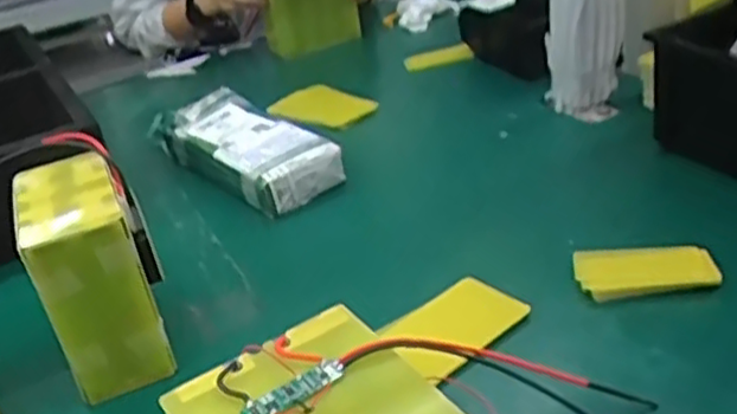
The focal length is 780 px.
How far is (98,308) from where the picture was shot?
560 mm

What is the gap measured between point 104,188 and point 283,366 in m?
0.210

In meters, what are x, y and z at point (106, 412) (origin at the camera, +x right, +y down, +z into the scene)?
(-0.197, 0.154, 0.585)

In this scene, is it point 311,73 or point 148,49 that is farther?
point 148,49

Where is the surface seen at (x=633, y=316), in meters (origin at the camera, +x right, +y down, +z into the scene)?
(0.203, 0.084, 0.596)

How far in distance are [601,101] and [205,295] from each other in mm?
498

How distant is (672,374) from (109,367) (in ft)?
1.321

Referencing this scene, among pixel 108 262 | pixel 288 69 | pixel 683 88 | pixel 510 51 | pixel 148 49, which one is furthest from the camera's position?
pixel 148 49

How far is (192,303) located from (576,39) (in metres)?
0.465

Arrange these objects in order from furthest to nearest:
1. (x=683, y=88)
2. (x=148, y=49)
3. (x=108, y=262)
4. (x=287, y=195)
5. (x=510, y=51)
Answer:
(x=148, y=49)
(x=510, y=51)
(x=287, y=195)
(x=683, y=88)
(x=108, y=262)

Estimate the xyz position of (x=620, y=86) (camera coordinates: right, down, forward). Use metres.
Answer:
(0.319, -0.153, 0.988)

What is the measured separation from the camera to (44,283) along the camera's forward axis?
0.539 meters

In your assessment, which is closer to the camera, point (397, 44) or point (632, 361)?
point (632, 361)

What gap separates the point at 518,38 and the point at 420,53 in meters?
0.273

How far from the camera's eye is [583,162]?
858 mm

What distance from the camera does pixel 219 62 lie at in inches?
50.74

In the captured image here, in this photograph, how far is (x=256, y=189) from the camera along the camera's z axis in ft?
2.583

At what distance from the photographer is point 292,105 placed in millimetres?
1023

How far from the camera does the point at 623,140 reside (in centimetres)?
84.7

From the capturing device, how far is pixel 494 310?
0.612 m

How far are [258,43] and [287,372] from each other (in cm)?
86.4

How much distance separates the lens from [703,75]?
619 millimetres

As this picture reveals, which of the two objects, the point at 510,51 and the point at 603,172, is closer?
the point at 603,172
